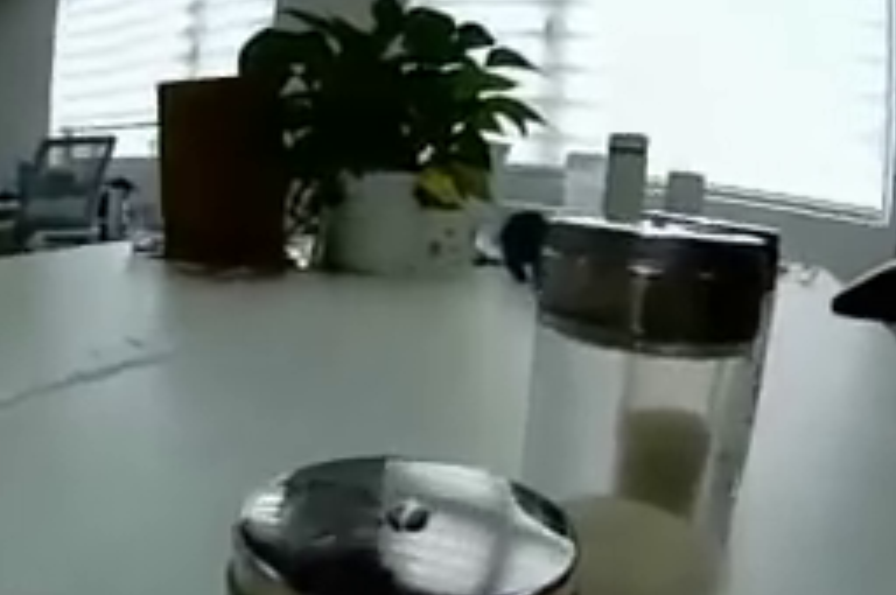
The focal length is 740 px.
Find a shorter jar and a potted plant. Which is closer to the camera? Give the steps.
Shorter jar: pixel (652, 306), depth ≈ 14.0 cm
Potted plant: pixel (397, 103), depth ≈ 82.9 cm
Comparison: 14.0 < 82.9
Answer: shorter jar
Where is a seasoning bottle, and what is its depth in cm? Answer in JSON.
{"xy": [397, 586], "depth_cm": 7.8}
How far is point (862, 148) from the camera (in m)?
1.91
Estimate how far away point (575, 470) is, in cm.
15.6
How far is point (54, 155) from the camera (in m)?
2.50
